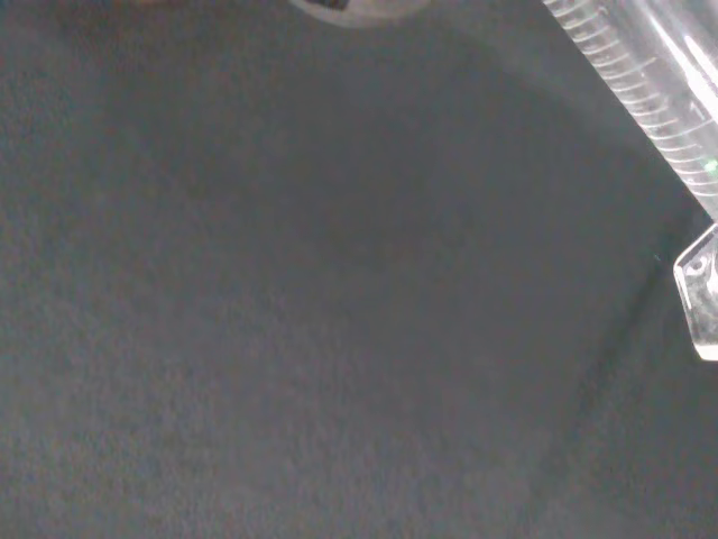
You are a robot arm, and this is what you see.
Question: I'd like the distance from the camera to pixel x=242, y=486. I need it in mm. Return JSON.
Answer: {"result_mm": 285}

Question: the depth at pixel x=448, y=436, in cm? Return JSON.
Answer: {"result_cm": 29.8}

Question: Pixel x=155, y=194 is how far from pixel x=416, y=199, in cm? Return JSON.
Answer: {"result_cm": 10.6}

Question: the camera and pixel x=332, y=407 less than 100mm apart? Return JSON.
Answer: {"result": false}

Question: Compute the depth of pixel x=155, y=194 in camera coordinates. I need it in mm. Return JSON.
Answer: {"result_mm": 271}

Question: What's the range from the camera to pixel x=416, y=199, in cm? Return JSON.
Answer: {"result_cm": 28.9}

